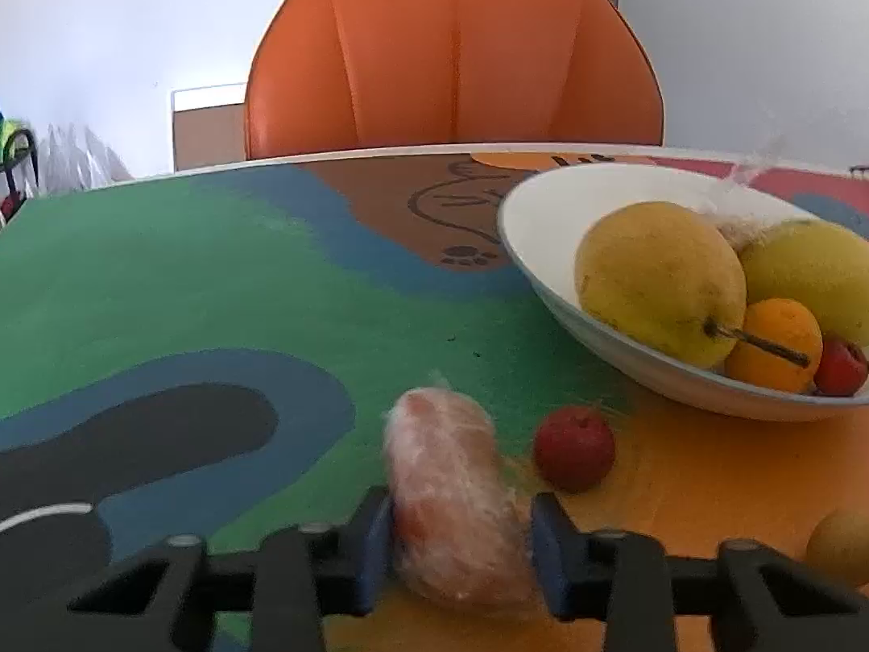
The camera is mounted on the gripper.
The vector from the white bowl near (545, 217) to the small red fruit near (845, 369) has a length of 14.8 centimeters.
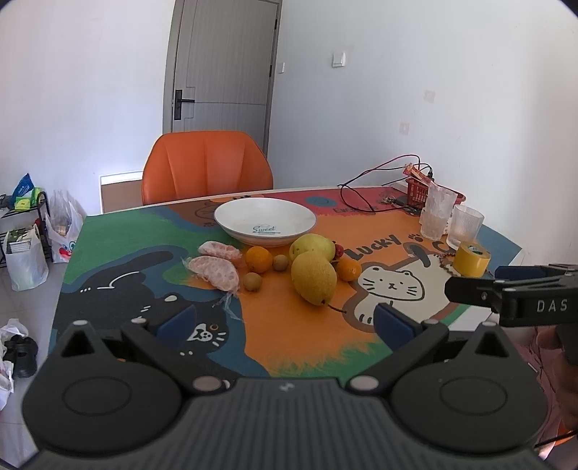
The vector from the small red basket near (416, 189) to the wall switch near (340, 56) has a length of 101.4 centimeters.
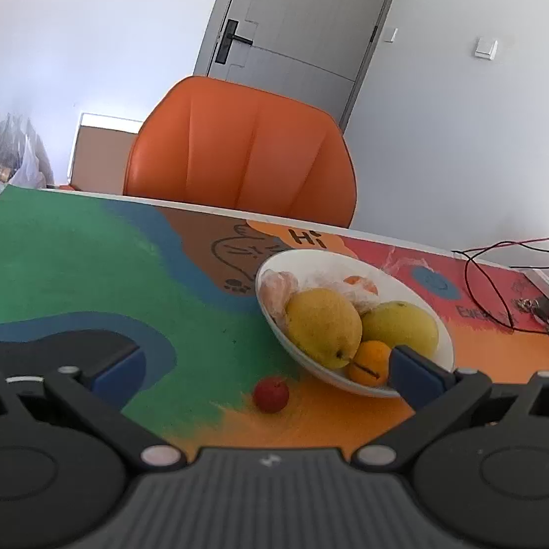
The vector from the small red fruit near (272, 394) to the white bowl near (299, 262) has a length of 16.8 centimeters.
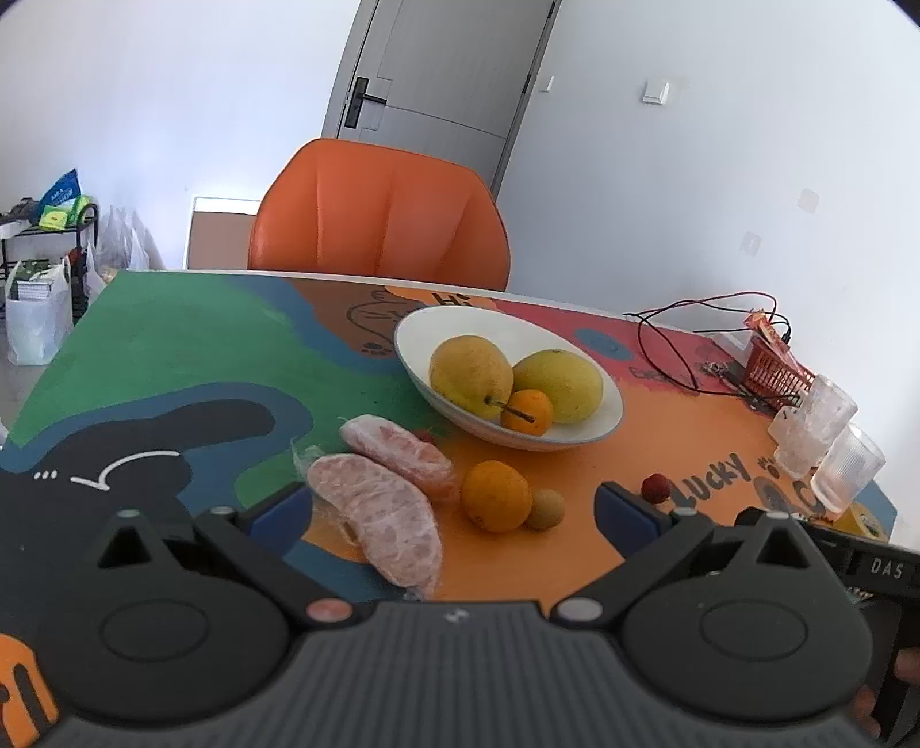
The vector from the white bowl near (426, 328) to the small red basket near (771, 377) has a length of 66.5 centimeters.
